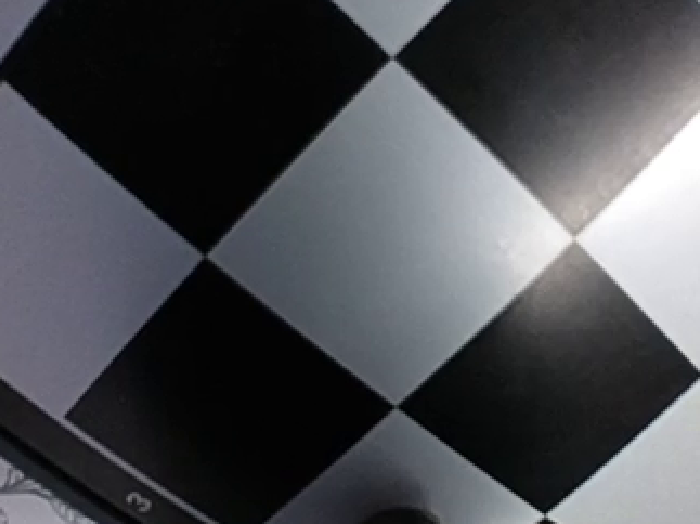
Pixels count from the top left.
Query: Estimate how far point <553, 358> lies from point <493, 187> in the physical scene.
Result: 2.5 centimeters
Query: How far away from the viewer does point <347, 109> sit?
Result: 8.0 centimeters
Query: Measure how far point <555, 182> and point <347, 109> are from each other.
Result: 2.6 centimeters
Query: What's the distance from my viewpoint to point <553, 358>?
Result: 9.4 centimeters
